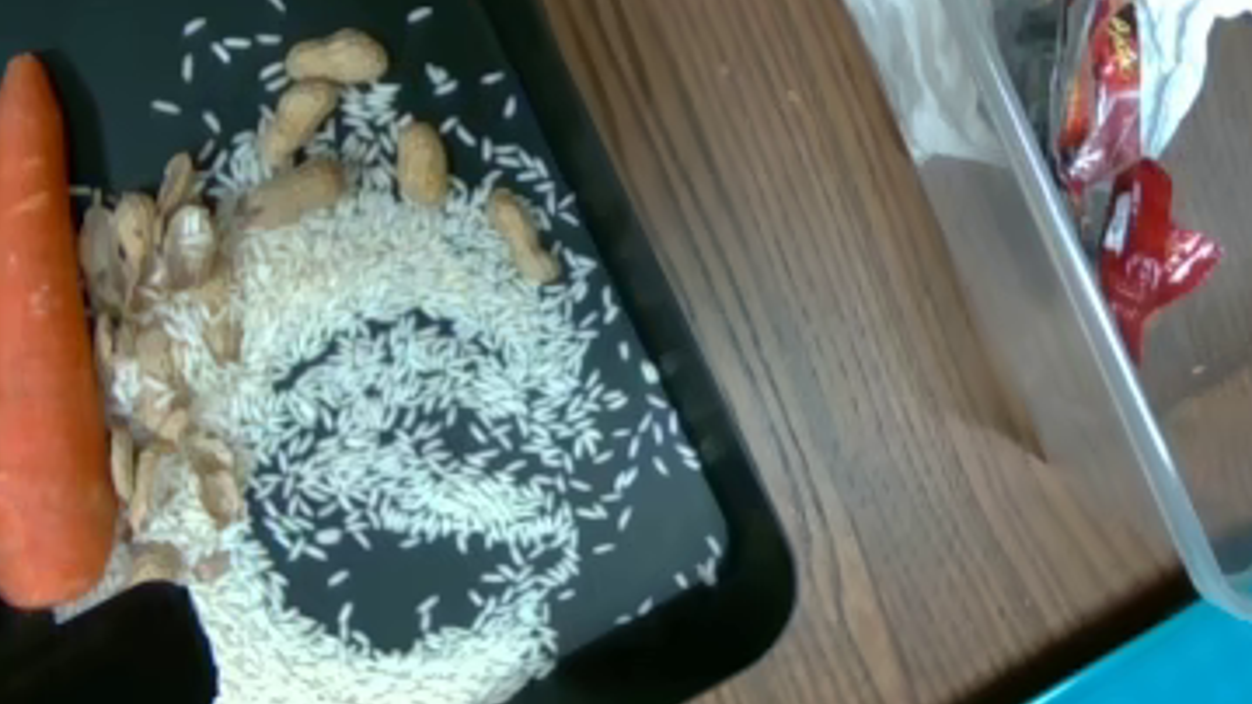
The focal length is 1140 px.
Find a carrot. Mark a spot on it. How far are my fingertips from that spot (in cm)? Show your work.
Where the fingertips would meet: pixel (741, 649), depth: about 9.5 cm
Carrot: pixel (43, 507), depth: about 26.8 cm
Ahead = object depth - fingertip depth = 26.8 - 9.5 = 17.3 cm
Right of the fingertips: about -16.8 cm
Down from the fingertips: about 2.8 cm
Straight-line distance = sqrt(ahead^2 + right^2 + down^2) = sqrt(17.3^2 + (-16.8)^2 + 2.8^2) = 24.3 cm
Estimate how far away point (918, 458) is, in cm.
35.1
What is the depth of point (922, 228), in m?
0.347
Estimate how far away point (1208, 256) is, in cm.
31.3
